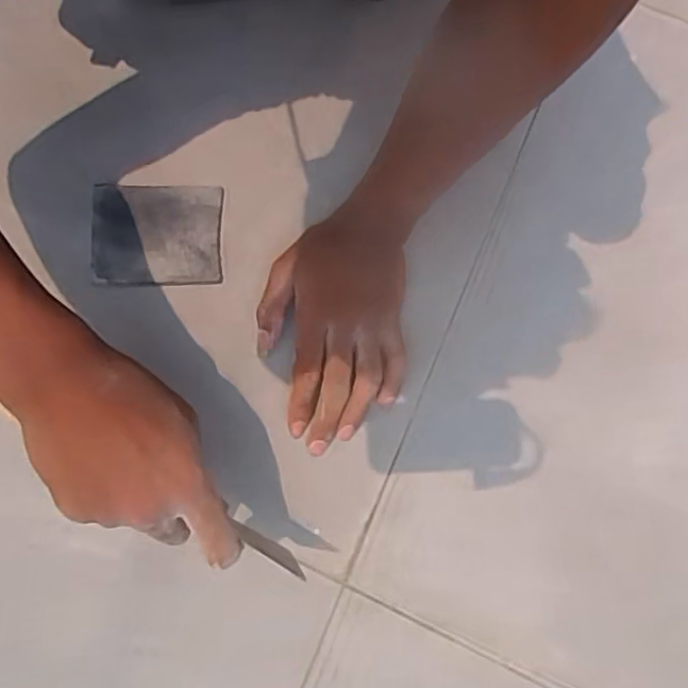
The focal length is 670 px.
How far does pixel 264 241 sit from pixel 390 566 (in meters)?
0.256

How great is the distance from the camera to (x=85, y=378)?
321 millimetres

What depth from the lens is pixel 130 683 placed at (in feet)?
1.357

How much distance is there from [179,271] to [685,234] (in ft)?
1.380

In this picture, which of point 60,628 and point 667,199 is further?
point 667,199

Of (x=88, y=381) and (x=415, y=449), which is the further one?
(x=415, y=449)

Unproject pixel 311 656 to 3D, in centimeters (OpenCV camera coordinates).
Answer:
(-2.4, 19.8, 43.8)

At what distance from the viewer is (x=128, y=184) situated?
0.519 metres

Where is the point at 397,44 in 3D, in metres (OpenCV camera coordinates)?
(0.046, -0.279, 0.609)

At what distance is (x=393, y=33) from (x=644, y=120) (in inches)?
9.35

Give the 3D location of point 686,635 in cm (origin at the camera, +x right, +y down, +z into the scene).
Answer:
(22.0, 18.9, 47.3)

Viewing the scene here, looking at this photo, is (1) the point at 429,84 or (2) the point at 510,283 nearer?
(1) the point at 429,84

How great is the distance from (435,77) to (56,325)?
243 millimetres

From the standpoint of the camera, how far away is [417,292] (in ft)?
1.733

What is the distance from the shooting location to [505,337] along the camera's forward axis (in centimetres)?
52.3

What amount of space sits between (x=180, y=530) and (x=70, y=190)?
0.973ft

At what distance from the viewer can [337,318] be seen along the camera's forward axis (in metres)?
0.473

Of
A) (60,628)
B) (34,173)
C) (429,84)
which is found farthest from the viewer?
(34,173)

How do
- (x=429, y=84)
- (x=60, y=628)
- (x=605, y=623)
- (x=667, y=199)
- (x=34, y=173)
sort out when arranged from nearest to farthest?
(x=429, y=84), (x=60, y=628), (x=605, y=623), (x=34, y=173), (x=667, y=199)

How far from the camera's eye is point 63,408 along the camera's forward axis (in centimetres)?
31.6

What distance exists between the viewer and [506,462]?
0.497 meters

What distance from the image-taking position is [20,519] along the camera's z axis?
1.429 feet

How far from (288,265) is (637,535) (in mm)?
309
